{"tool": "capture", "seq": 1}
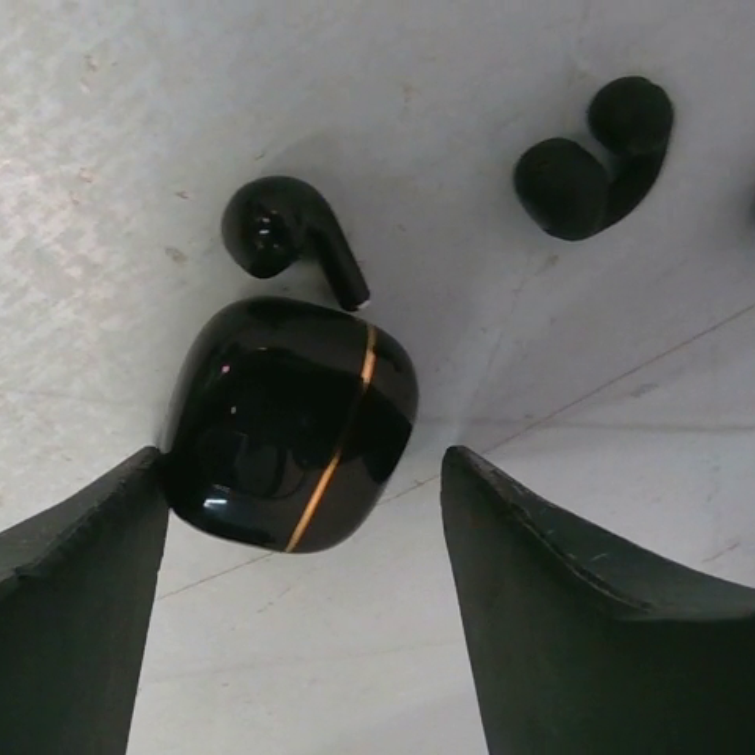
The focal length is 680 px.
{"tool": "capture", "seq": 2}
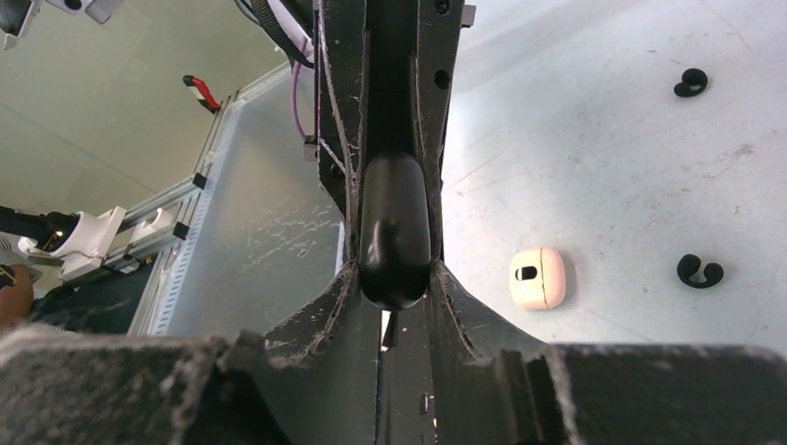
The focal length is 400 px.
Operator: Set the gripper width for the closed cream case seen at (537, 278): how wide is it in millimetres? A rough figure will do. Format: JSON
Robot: {"estimate_mm": 45}
